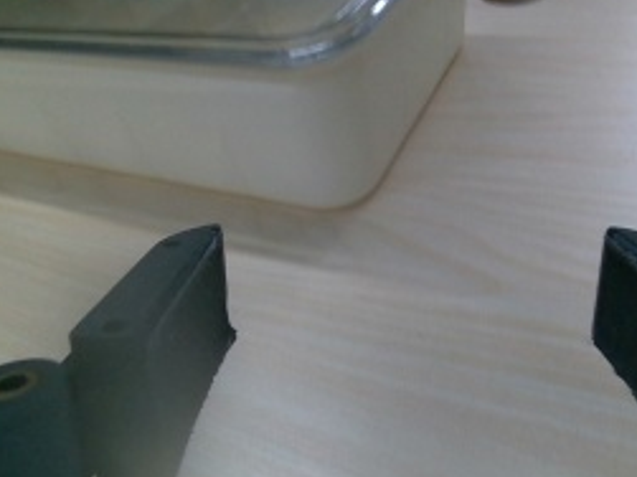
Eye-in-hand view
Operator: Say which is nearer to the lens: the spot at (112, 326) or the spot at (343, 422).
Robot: The spot at (112, 326).
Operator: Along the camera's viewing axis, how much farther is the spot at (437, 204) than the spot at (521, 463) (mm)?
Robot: 87 millimeters.
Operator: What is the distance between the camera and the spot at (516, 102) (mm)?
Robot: 287 millimeters.
